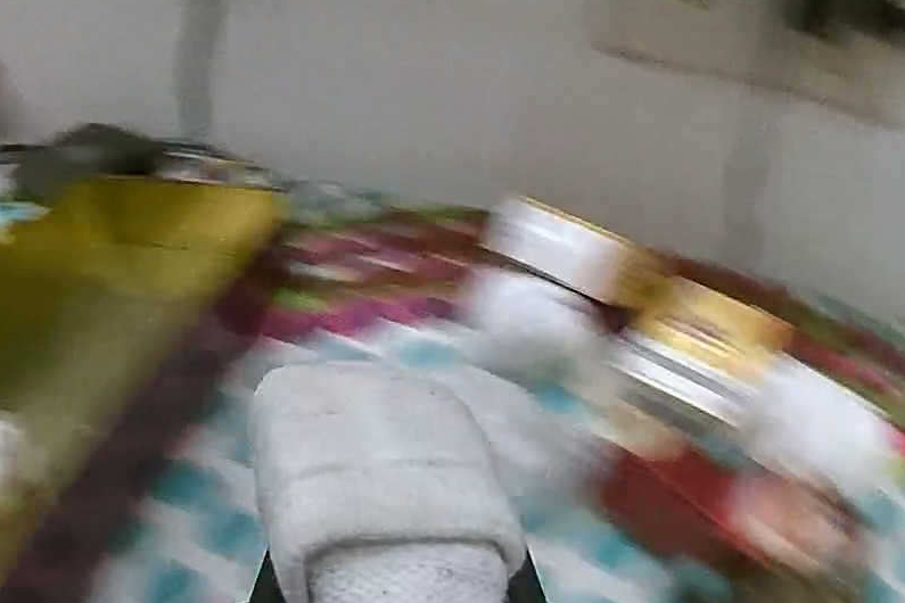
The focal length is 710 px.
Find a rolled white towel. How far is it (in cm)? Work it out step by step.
Pixel: (389, 504)
Opposite edges: (274, 569), (523, 544)
Apparent span = √((523 − 274)² + (569 − 544)²) = 250 px
Physical span ≈ 3.8 cm
Distance from the camera = focal length × physical span / apparent span = 710 × 3.8 / 250 = 10.8 cm
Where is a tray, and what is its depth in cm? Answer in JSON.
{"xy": [128, 265], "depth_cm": 46.3}
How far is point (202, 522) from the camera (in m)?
0.30
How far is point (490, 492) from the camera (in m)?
0.11
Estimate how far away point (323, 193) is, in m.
0.54
